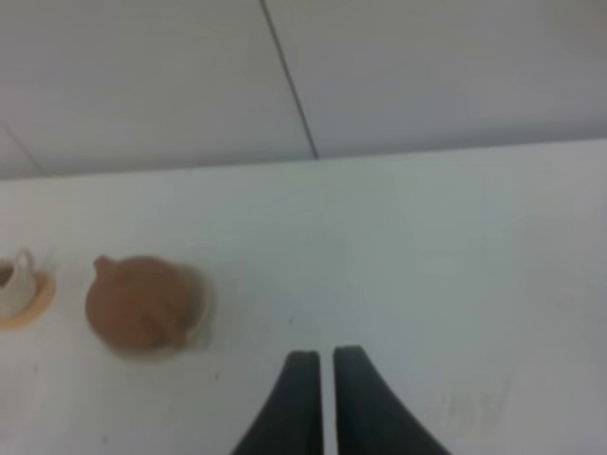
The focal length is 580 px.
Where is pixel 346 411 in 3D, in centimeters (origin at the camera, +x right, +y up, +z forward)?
(0.7, -2.9, 9.3)

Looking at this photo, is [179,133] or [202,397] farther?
[179,133]

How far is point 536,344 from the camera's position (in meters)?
0.457

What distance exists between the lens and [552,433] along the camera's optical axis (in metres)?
0.409

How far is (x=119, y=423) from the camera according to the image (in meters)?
0.484

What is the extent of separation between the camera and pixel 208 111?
65.9 centimetres

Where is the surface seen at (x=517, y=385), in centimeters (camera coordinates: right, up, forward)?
(15.9, -11.8, 43.7)

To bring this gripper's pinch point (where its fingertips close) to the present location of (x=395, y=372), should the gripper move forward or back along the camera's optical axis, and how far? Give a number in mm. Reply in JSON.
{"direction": "forward", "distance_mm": 343}

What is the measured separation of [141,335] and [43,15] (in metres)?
0.342

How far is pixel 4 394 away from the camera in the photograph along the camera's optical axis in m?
0.526

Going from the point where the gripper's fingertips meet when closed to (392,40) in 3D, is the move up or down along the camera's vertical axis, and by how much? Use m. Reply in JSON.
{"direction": "up", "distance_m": 0.204}

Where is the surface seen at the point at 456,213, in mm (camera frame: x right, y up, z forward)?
(148, 14, 565)

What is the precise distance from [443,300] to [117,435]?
11.57 inches

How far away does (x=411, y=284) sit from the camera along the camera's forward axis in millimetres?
518

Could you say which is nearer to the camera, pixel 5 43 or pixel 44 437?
pixel 44 437

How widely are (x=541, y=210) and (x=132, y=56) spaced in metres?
0.441

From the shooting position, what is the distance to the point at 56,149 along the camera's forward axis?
0.762 m

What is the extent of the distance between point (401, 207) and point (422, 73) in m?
0.132

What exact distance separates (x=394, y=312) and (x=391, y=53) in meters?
0.243

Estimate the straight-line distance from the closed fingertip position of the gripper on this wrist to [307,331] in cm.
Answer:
39.1

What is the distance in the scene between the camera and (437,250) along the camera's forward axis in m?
0.539

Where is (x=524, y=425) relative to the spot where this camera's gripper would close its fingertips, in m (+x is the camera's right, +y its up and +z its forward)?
(0.154, -0.111, 0.296)

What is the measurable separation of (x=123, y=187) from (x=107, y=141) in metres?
0.073

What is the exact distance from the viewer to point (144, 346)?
0.525m

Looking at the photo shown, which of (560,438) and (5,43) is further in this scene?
(5,43)
